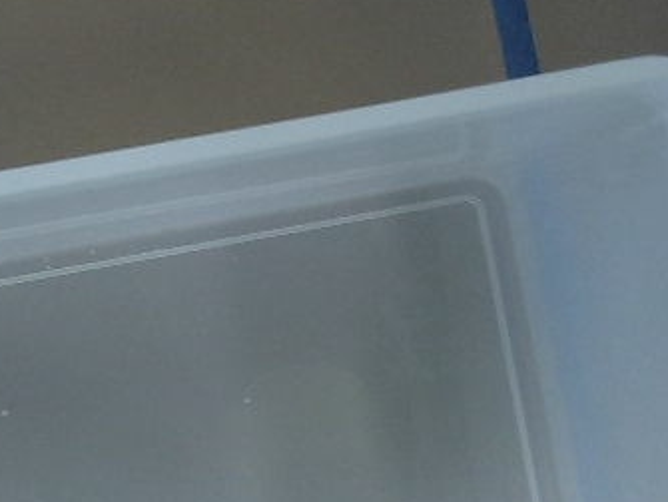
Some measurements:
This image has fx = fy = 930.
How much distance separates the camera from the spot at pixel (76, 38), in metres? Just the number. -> 0.265
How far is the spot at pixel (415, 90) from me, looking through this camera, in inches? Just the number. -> 11.0
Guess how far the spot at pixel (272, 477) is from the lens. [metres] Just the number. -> 0.267
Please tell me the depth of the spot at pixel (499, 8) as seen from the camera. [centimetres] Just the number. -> 28.4
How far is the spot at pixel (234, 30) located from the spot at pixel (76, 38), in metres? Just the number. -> 0.046
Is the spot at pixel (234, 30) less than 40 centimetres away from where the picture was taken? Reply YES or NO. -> YES
